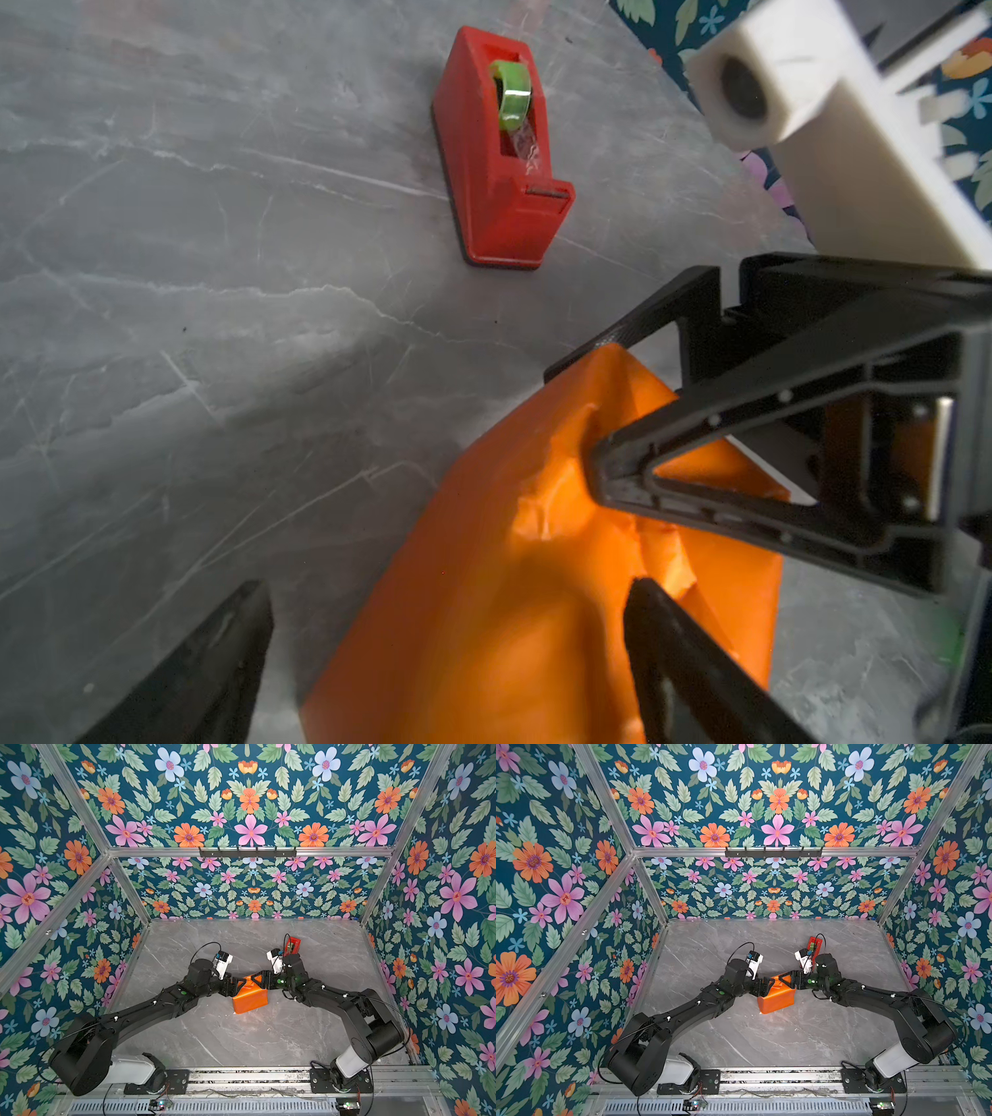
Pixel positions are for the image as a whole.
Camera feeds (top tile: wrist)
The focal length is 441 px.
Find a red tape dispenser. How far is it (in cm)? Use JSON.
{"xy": [497, 159], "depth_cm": 29.0}
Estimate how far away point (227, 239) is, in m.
0.257
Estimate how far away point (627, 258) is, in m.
0.383
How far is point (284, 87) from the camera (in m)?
0.323
